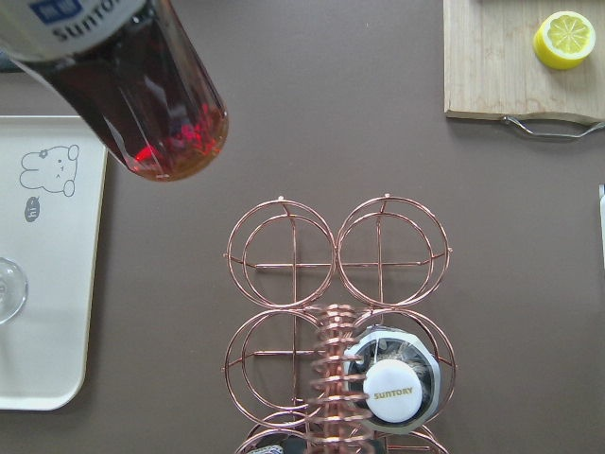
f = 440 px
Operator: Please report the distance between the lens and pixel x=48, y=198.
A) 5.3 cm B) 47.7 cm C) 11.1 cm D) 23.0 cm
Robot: B)
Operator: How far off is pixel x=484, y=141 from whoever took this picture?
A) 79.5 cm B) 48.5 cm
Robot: B)
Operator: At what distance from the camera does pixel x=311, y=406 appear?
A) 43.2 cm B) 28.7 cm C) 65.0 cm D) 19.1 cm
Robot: A)
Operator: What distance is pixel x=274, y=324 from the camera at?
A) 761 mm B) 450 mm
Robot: B)
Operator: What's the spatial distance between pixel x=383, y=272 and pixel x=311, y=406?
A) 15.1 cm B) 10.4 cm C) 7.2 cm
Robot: A)
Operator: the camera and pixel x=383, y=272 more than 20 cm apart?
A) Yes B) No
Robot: A)
